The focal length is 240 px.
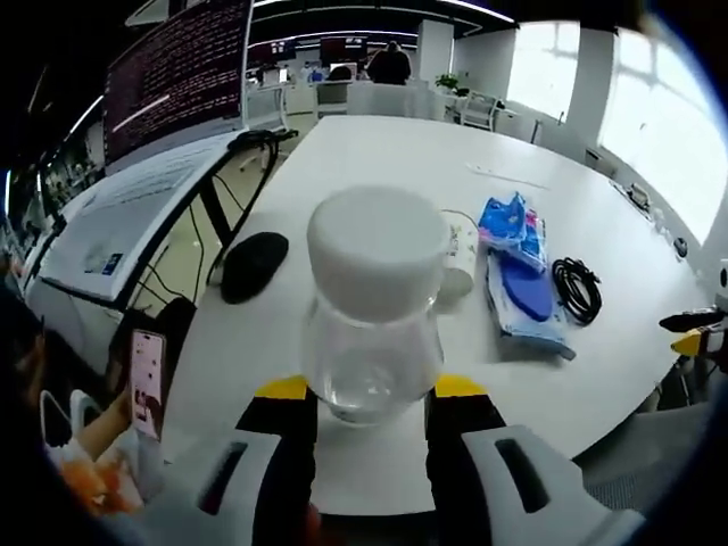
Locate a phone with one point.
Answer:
(142, 381)

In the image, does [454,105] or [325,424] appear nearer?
[325,424]

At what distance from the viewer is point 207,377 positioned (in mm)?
176

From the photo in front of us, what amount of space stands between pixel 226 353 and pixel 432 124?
40.74 inches

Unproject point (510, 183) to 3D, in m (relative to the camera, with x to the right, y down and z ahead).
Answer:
(0.339, -0.212, 0.486)

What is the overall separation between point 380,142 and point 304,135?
2898 millimetres

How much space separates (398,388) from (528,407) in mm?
191

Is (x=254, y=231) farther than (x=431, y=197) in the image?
No

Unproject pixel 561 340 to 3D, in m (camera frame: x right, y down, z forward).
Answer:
(0.212, 0.077, 0.197)

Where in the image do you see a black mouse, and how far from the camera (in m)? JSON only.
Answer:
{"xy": [253, 264], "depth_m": 0.245}

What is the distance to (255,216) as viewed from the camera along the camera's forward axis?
346mm

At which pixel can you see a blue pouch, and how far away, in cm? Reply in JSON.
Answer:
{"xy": [526, 298], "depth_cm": 23.7}

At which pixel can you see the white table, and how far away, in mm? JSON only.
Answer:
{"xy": [375, 154], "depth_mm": 540}

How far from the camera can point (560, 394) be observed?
0.167 metres

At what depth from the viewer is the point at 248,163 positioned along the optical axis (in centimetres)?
229.0

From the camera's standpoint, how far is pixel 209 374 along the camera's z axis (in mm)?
177

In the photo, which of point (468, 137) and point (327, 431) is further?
point (468, 137)

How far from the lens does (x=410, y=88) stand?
88.8 centimetres

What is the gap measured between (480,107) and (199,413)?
3.839 metres

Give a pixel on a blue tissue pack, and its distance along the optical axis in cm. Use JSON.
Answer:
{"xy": [512, 220], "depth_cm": 30.6}

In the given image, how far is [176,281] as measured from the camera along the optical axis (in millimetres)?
1202

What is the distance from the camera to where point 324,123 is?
0.797m

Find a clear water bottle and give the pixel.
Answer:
[370,353]
